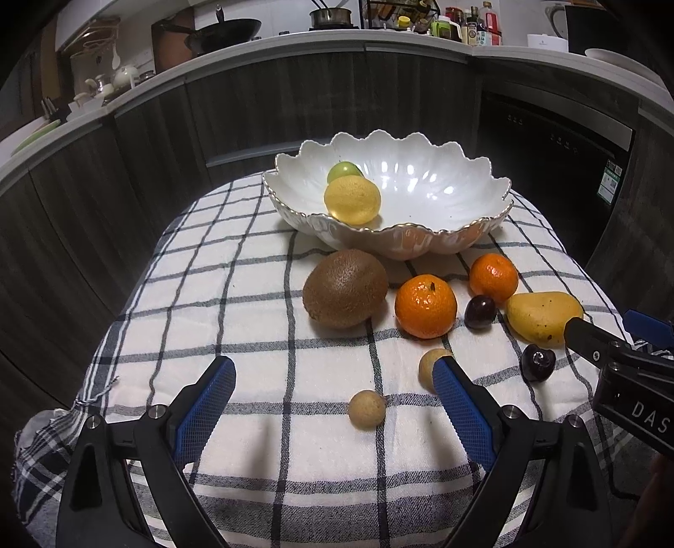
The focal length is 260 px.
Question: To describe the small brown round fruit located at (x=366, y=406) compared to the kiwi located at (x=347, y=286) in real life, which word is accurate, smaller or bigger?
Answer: smaller

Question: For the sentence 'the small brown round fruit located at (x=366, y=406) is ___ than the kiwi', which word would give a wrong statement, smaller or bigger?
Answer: bigger

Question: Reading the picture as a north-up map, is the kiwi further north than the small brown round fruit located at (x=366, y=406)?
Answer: yes

